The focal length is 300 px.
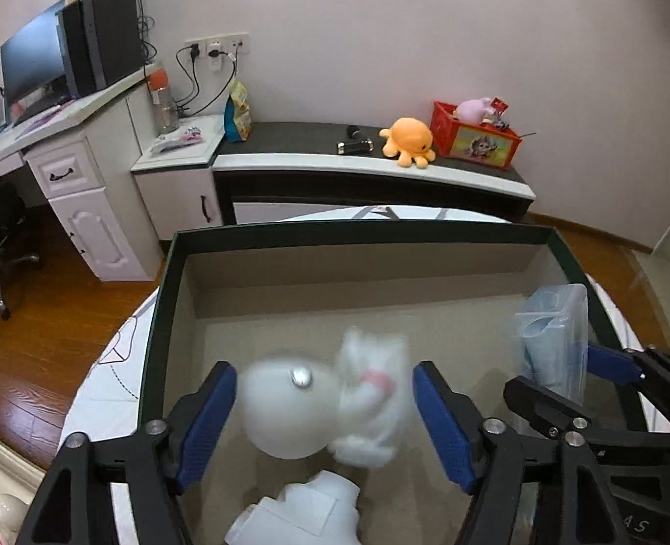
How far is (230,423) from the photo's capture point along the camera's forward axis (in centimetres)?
14.3

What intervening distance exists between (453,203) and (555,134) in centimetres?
84.2

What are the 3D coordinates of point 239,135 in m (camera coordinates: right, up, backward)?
(-0.331, 0.487, -0.953)

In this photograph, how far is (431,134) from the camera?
91.4 cm

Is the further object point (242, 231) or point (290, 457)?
point (242, 231)

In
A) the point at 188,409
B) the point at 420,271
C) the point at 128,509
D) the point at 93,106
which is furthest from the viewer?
the point at 93,106

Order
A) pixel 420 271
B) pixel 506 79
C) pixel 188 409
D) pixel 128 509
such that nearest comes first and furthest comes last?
pixel 188 409 < pixel 128 509 < pixel 420 271 < pixel 506 79

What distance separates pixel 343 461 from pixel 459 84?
1329 mm

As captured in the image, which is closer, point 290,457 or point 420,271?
point 290,457

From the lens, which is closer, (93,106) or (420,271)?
(420,271)

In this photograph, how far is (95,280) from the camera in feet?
3.315

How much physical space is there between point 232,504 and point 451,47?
1.349 metres

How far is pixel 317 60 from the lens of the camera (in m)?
0.924

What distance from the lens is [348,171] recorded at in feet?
2.931

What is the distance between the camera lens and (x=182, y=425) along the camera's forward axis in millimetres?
69

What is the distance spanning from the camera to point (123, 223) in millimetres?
817

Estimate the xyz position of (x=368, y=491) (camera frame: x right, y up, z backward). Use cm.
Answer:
(1.9, -11.3, -12.6)

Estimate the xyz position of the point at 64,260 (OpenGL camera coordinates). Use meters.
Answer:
(-1.341, 0.083, -1.053)

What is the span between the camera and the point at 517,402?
0.378 ft

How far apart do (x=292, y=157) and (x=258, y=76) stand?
1.367 ft

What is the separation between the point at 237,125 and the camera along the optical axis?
0.926 m

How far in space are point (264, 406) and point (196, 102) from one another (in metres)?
1.263

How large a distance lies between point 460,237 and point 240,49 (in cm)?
112.8
